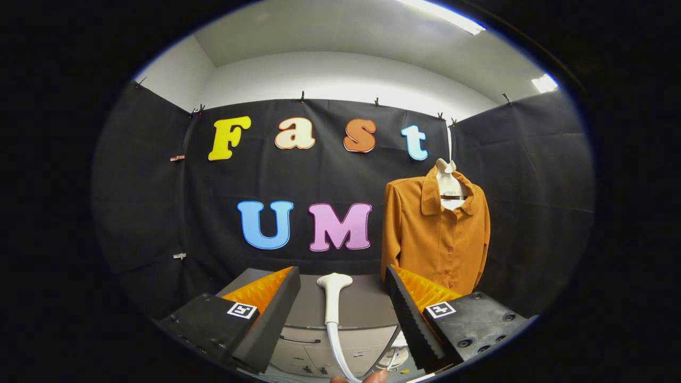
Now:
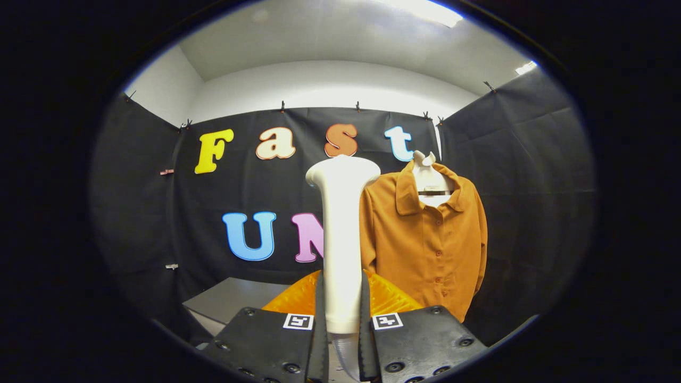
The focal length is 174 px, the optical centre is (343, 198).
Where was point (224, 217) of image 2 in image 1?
[240, 205]
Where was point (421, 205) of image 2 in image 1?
[442, 208]
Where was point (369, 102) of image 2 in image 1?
[387, 99]
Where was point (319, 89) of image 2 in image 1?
[339, 81]
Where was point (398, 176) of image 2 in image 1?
[424, 181]
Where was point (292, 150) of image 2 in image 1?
[312, 141]
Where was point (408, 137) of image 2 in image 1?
[423, 136]
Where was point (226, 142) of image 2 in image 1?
[243, 130]
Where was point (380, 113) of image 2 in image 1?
[398, 111]
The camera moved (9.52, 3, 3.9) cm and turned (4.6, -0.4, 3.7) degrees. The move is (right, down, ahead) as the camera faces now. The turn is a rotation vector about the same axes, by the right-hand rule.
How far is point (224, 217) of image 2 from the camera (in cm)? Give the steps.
Match in image 1: (240, 205)
Lens distortion: too large to triangulate
Depth by eye ~ 78.6 cm
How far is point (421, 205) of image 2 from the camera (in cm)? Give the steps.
Match in image 1: (442, 208)
Lens distortion: too large to triangulate
Depth by eye ~ 40.1 cm
